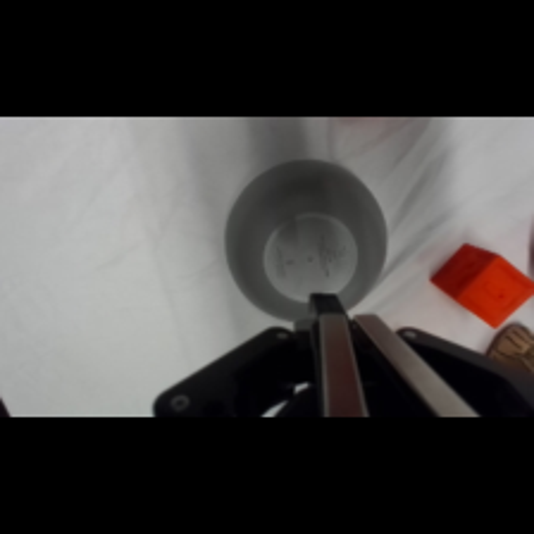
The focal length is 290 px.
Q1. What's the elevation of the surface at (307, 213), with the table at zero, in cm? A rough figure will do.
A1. 6

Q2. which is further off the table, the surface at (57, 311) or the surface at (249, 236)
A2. surface at (249, 236)

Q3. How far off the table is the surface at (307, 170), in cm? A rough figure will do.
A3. 2

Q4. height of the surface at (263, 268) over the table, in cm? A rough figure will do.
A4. 6

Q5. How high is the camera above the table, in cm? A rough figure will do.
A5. 32

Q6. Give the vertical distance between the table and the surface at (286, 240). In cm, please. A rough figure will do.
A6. 6

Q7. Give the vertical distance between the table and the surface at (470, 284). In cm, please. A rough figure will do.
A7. 5

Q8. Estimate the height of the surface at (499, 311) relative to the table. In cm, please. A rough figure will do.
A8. 5

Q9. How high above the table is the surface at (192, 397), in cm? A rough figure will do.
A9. 25

